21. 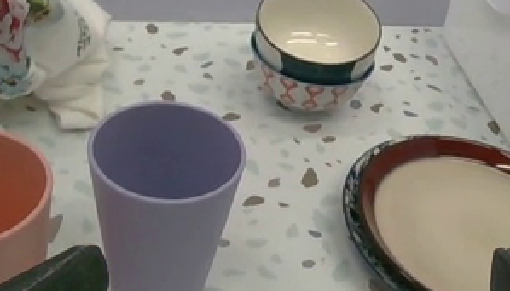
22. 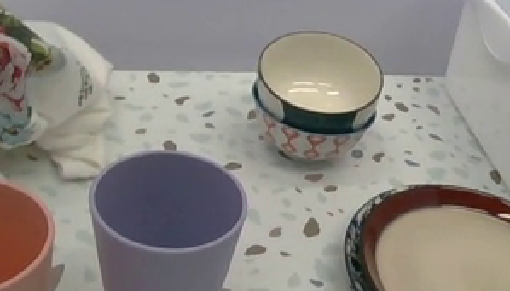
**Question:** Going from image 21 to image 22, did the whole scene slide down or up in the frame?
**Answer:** Down

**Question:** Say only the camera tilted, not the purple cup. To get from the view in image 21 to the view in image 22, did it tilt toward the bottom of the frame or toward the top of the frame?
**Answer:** Toward the top of the frame

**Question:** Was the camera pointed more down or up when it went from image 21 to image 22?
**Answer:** Up

